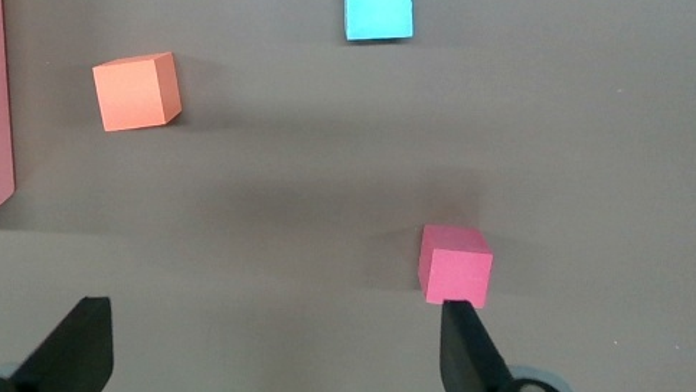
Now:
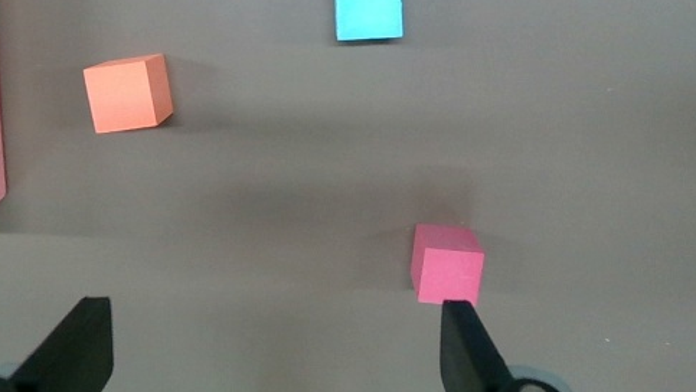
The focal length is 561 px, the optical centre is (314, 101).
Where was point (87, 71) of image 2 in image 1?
[96, 69]
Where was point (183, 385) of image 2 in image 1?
[190, 383]
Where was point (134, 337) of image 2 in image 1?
[141, 335]
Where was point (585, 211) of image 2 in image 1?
[595, 212]
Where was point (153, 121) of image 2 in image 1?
[162, 120]
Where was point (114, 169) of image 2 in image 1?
[122, 167]
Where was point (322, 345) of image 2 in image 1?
[328, 344]
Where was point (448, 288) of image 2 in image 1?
[456, 289]
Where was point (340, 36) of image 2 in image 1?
[350, 36]
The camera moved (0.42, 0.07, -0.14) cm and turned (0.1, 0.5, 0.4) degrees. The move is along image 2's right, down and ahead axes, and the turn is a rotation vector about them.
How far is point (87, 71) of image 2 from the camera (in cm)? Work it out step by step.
Same point in image 1: (96, 69)
Lens distortion: small
Without the rotation = (96, 69) rotated by (-0.1, -0.5, -0.4) degrees = (90, 71)
Disparity in x = 90 - 87 = 3 px, too small to triangulate
Depth by eye ≈ 51.5 cm
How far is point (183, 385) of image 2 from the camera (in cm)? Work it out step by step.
Same point in image 1: (190, 383)
Lens distortion: small
Without the rotation = (190, 383) rotated by (-0.1, -0.5, -0.4) degrees = (187, 386)
Disparity in x = 187 - 183 = 4 px, too small to triangulate
Depth by eye ≈ 64.3 cm
